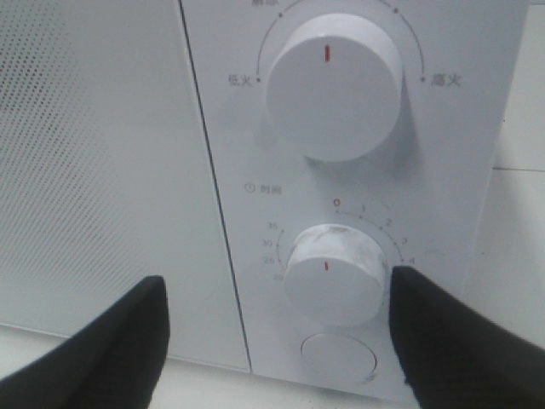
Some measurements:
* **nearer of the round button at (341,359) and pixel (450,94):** pixel (450,94)
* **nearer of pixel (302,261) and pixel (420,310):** pixel (420,310)
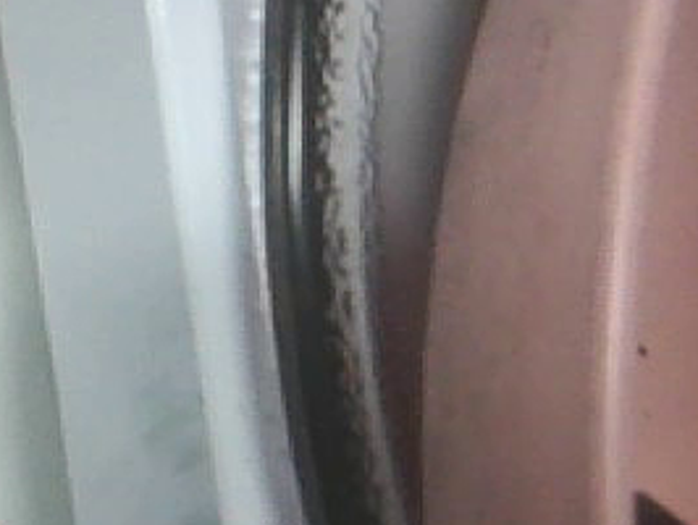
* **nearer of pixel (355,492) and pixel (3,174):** pixel (355,492)
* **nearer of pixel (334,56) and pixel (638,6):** pixel (638,6)
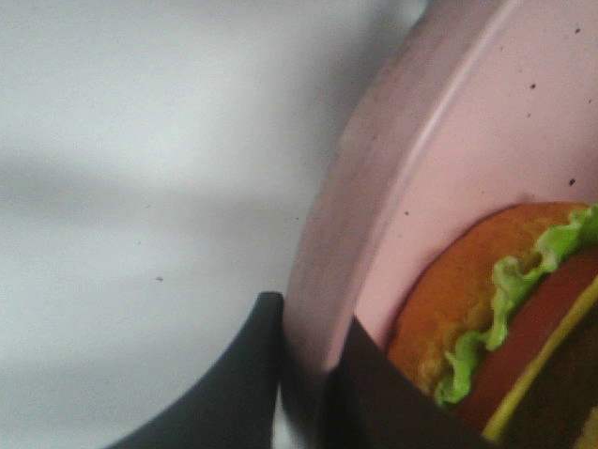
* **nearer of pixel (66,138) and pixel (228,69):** pixel (66,138)
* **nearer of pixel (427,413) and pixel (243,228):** pixel (427,413)
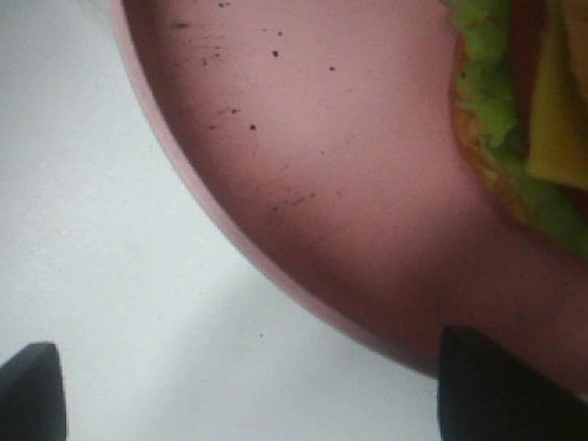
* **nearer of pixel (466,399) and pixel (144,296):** pixel (466,399)
